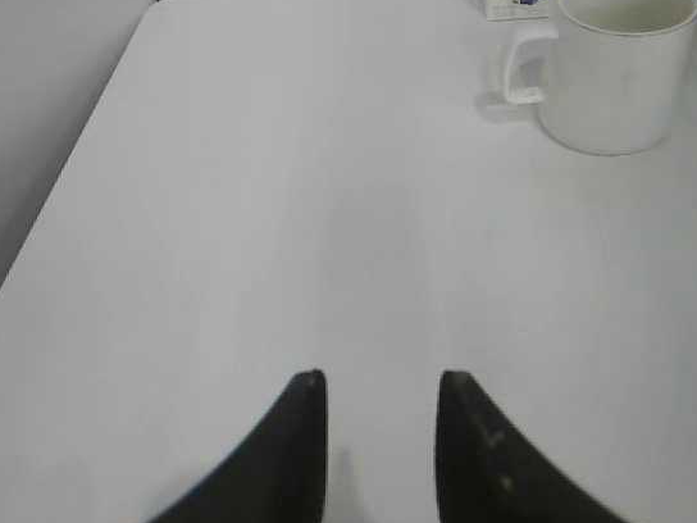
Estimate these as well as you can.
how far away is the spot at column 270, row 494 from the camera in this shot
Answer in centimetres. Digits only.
7.8
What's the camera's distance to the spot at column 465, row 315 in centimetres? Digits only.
34.0
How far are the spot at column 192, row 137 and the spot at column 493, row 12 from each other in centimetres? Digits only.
27.4
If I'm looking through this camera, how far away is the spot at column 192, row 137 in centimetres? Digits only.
47.2
